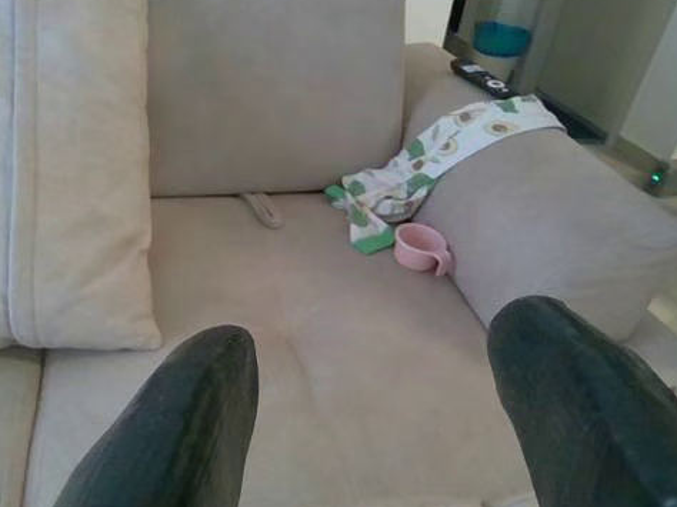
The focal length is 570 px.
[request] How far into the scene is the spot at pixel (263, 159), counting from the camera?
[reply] roughly 0.977 m
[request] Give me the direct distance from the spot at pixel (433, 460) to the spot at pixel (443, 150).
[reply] roughly 0.511 m
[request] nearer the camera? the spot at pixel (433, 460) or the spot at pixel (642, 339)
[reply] the spot at pixel (433, 460)
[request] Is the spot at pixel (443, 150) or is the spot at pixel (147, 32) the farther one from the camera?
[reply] the spot at pixel (443, 150)
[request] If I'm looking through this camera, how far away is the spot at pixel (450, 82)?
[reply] roughly 1.073 m
